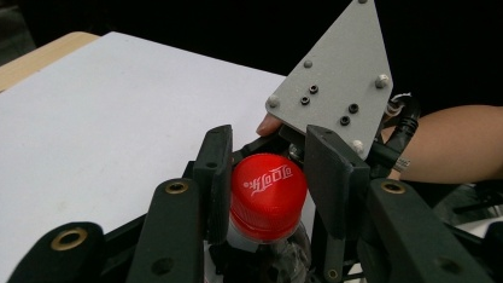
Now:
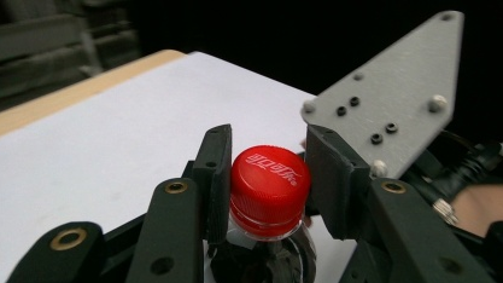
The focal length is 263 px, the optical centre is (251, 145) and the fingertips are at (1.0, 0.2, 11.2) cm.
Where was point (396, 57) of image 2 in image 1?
[334, 42]
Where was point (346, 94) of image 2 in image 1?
[304, 83]
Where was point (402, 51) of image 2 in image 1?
[337, 35]
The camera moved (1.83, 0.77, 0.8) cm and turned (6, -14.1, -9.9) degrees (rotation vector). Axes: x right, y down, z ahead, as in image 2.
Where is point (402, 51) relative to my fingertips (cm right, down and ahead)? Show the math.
Match in image 1: (337, 35)
Lens distortion: small
Without the rotation = (337, 35) rotated by (-6, 14.1, 9.9) degrees = (429, 78)
Shift in x = 429 − 402 = 27 px
Pixels from centre = 429 − 251 = 178 px
Depth = (focal length × move right − pixels from centre × move ahead) / shift = (263 × 1.83 − 178 × 0.8) / 27 = (481.29 − 142.4) / 27 = 338.89 / 27 = 12.6 cm
Right of the camera = (x − centre x) × depth / focal length = (402 − 251) × 12.6 / 263 = 7.2 cm
Down from the camera = (y − centre y) × depth / focal length = (51 − 145) × 12.6 / 263 = -4.5 cm
Offset = (right, down, depth) − fingertips = (7.2, -4.5, 12.6) − (1.0, 0.2, 11.2) = (6.2, -4.7, 1.4) cm
Between the fingers? no
